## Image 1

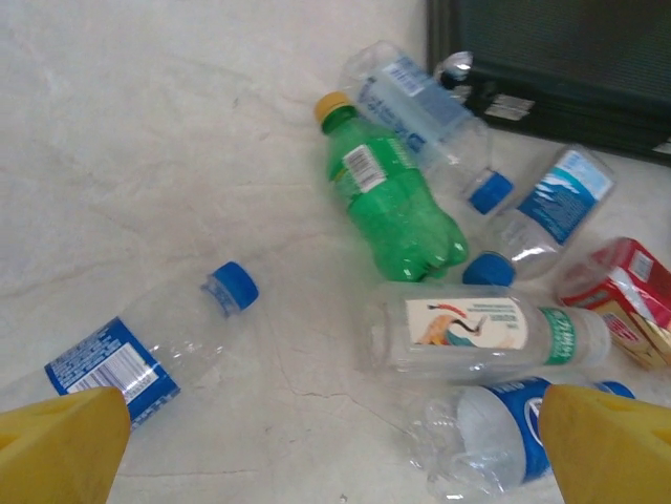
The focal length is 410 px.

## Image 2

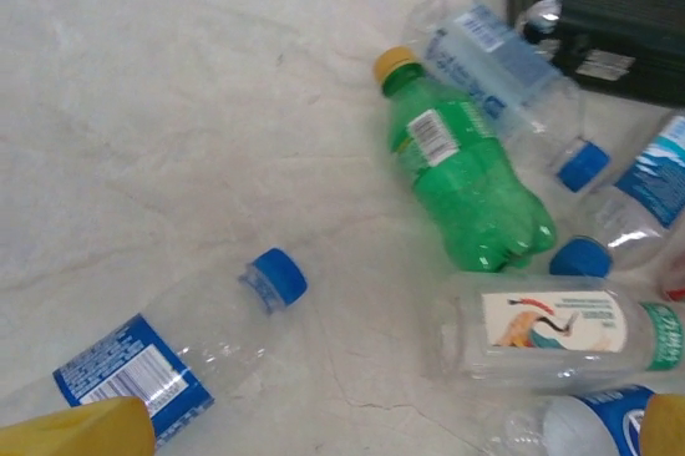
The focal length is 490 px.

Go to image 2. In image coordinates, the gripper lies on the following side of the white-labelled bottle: left.
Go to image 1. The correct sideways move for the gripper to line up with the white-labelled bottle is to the right.
